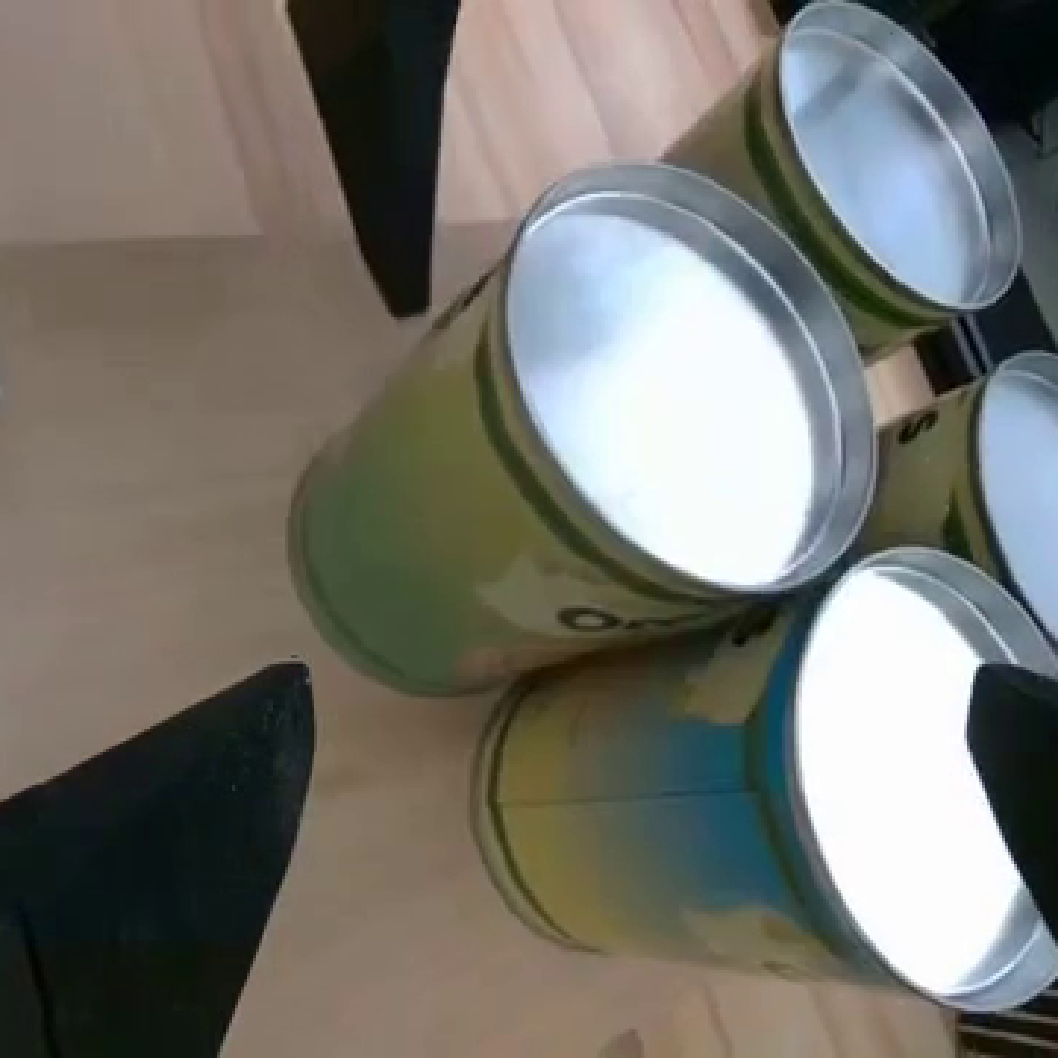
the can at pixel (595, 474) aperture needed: 65mm
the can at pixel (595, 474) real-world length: 114mm
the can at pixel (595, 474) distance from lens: 128mm
